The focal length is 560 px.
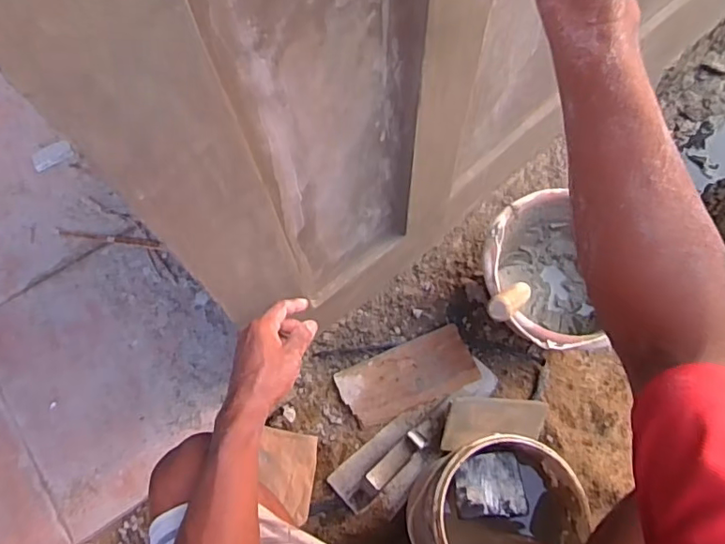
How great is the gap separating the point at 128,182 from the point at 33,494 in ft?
2.194

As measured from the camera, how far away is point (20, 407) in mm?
835

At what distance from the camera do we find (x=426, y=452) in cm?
80.6

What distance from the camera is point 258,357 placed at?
542mm

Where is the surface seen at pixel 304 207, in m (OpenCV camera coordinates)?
(-0.059, -0.065, 0.562)

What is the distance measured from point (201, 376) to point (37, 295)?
0.296 metres

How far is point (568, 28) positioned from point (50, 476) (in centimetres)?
86.9

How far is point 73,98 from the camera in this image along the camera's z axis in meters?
0.275

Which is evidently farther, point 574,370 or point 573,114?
point 574,370

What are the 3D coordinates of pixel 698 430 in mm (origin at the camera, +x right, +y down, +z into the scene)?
(183, 87, 304)

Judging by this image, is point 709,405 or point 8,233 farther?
point 8,233

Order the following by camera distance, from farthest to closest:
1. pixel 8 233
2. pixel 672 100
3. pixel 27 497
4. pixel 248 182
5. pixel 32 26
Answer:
pixel 672 100, pixel 8 233, pixel 27 497, pixel 248 182, pixel 32 26

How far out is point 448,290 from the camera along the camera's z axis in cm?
92.4

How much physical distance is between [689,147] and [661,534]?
1.463 meters

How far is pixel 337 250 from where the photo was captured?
707 millimetres

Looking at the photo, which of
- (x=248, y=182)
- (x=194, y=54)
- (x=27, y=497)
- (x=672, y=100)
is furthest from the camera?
(x=672, y=100)

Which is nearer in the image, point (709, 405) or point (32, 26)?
point (32, 26)

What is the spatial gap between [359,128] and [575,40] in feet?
0.865

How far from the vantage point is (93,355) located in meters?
0.856

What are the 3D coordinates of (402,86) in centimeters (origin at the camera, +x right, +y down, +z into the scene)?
(3.7, -17.1, 51.5)

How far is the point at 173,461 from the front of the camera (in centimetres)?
54.9

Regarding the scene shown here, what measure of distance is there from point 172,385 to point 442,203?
1.595 ft

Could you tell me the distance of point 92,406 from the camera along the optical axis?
2.742 feet
